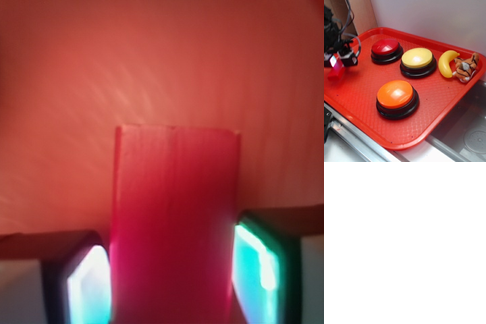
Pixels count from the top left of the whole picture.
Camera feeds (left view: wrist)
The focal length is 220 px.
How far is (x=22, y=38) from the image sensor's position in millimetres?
84

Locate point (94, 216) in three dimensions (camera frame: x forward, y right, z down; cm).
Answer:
(8.4, -2.5, 2.1)

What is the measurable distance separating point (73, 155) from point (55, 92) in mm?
25

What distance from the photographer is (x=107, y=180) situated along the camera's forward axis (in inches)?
3.28

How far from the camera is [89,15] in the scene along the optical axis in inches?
3.28

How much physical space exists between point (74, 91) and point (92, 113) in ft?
0.04

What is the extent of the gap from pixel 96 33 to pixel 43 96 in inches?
1.23

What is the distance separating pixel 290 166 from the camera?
8.0 cm

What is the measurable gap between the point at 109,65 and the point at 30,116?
3.6 cm

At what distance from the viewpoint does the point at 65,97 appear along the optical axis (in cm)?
8.4

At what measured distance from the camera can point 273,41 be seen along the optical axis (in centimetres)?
8.0

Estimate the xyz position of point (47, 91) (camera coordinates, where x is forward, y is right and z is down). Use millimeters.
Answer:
(84, -44, -27)

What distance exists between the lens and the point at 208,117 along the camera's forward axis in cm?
8.2

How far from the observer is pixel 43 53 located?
3.32 inches

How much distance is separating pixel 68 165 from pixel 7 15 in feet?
0.22

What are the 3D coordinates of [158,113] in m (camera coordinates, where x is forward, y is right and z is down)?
(0.083, -0.001, -0.018)

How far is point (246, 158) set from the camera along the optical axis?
0.08 meters

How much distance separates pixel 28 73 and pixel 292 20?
0.343ft
